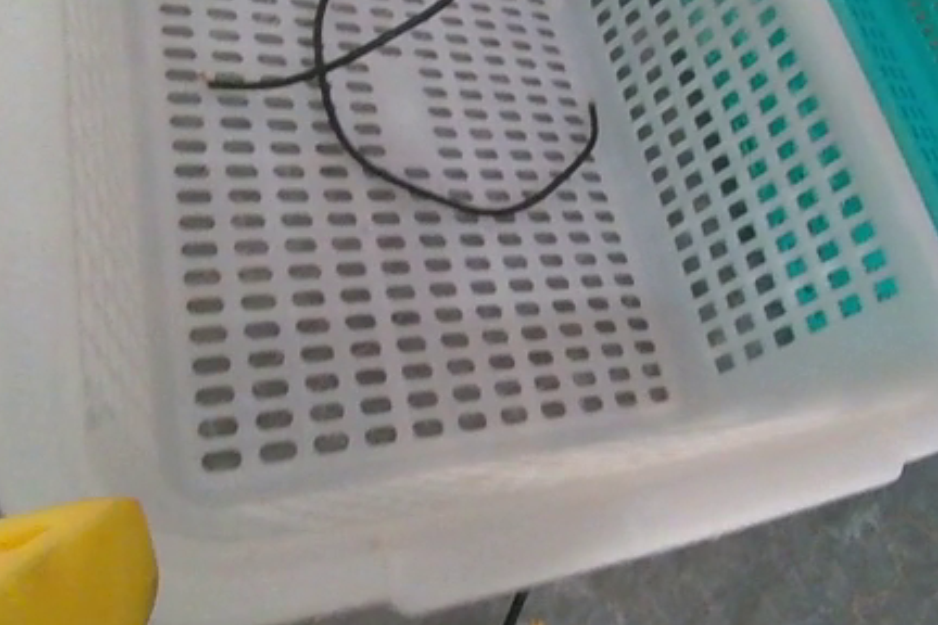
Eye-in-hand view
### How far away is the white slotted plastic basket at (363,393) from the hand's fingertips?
18.4 centimetres.

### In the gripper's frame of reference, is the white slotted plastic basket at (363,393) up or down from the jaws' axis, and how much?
Down by 9.2 centimetres.

